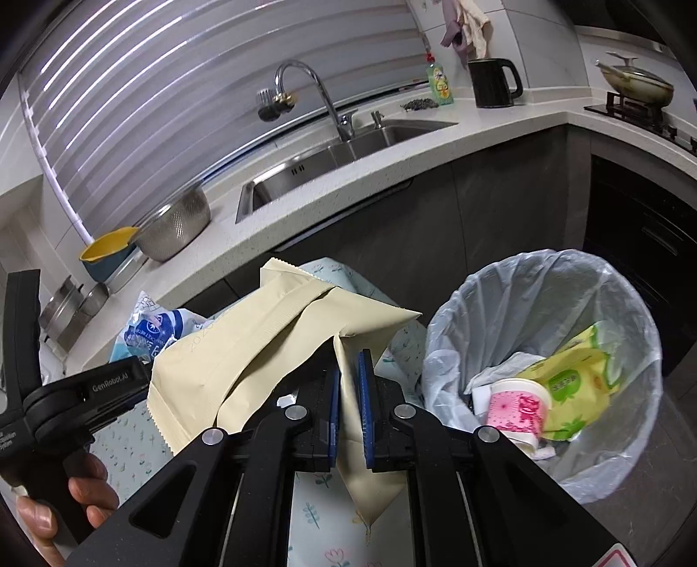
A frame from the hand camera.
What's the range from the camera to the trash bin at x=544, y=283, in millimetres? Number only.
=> 259
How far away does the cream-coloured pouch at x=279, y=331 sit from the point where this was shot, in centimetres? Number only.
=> 12.7
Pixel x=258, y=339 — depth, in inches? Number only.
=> 5.0
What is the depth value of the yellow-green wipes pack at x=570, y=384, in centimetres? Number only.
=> 22.1
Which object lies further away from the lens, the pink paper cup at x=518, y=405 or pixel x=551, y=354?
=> pixel x=551, y=354
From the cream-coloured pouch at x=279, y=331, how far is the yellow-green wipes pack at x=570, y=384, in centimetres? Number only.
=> 31.7
